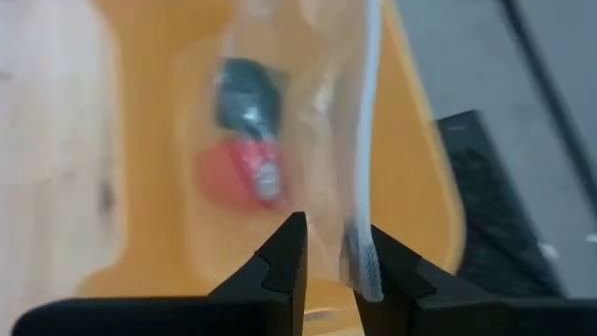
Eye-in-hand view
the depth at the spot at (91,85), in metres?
Close to 0.315 m.
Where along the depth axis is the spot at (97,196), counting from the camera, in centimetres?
Maybe 28.3 cm.
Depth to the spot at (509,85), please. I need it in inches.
48.7 in.
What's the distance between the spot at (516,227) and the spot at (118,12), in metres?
Roughly 0.642 m in a straight line.
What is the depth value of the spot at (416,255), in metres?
That's 0.075 m.
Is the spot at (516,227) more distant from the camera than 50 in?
No.
